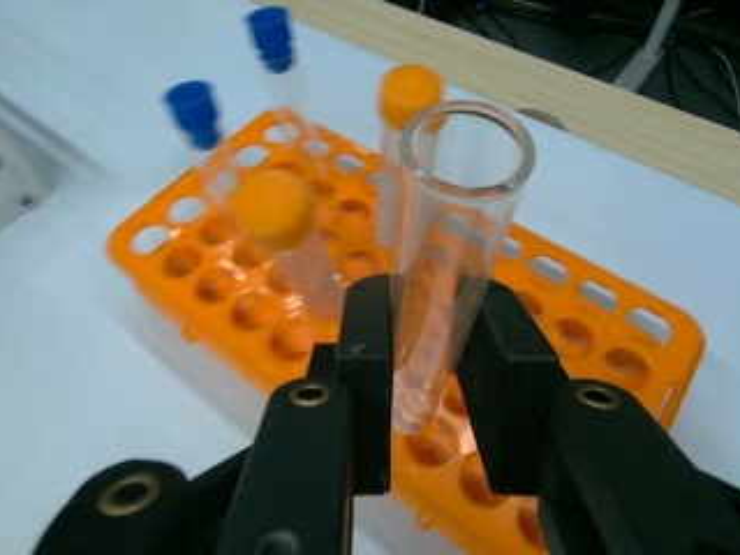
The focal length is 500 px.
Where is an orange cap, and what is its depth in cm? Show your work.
Location: (410, 84)
Endpoints: (382, 110), (431, 71)
Apparent size = √((431 - 382)² + (110 - 71)²) = 63 px
Physical size ≈ 2.0 cm
Distance = focal length · physical size / apparent size = 500 · 2.0 / 63 = 15.9 cm
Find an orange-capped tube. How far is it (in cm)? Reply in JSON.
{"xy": [271, 202], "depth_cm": 13.3}
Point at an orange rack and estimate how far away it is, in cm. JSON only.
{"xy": [627, 341], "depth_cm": 19.9}
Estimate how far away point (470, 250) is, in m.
0.07
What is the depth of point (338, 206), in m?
0.24
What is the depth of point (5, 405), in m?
0.24
